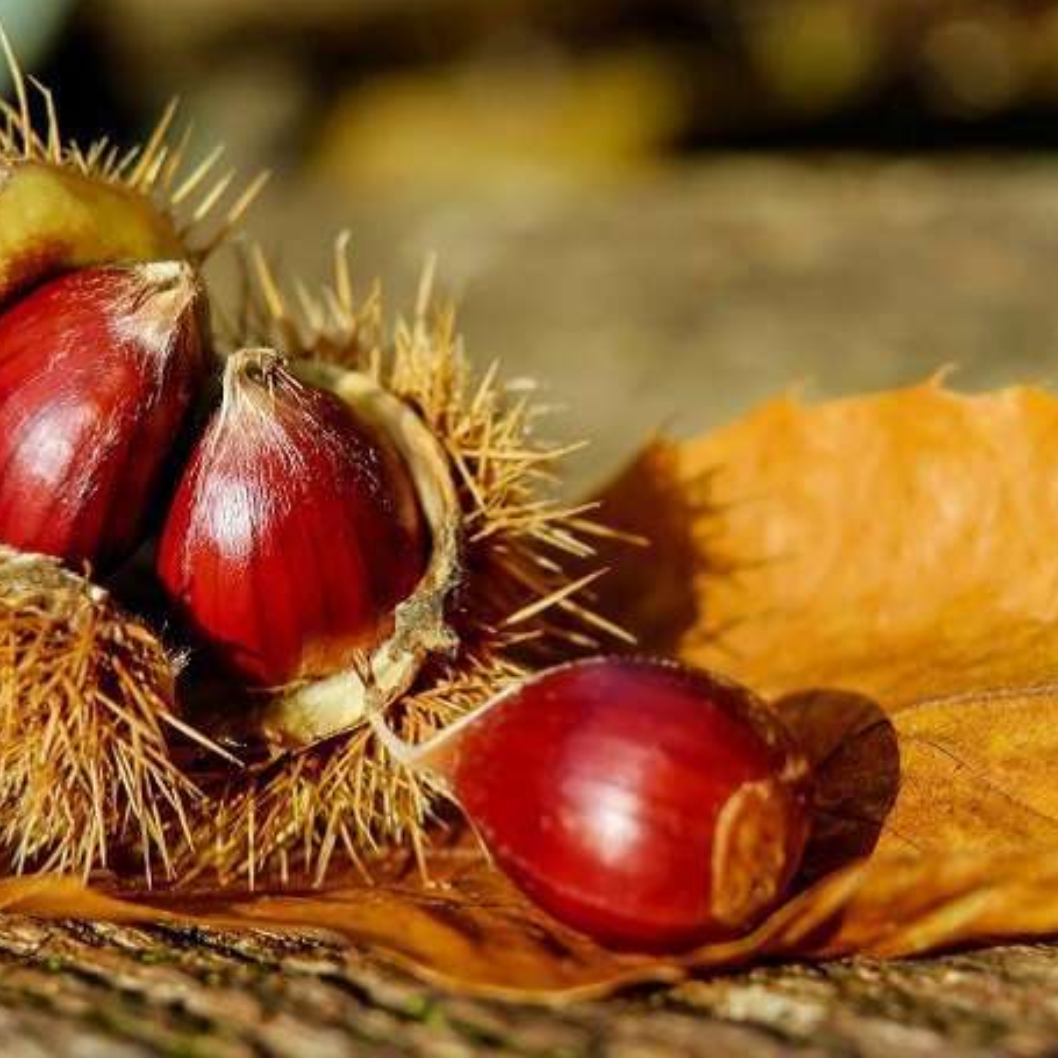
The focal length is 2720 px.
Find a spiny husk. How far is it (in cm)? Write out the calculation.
Pixel: (484, 615)
Endpoints: (354, 866), (429, 266)
Size in the image = √((429 - 354)² + (866 - 266)²) = 605 px
Physical size ≈ 5.3 cm
Distance from the camera = focal length × physical size / size in the image = 2720 × 5.3 / 605 = 23.8 cm
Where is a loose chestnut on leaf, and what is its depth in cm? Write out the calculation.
Pixel: (631, 798)
Endpoints: (375, 724), (803, 845)
Size in the image = √((803 - 375)² + (845 - 724)²) = 445 px
Physical size ≈ 3.3 cm
Distance from the camera = focal length × physical size / size in the image = 2720 × 3.3 / 445 = 20.2 cm
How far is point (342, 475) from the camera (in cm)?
22.4
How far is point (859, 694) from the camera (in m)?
0.23
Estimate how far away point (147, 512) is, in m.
0.23
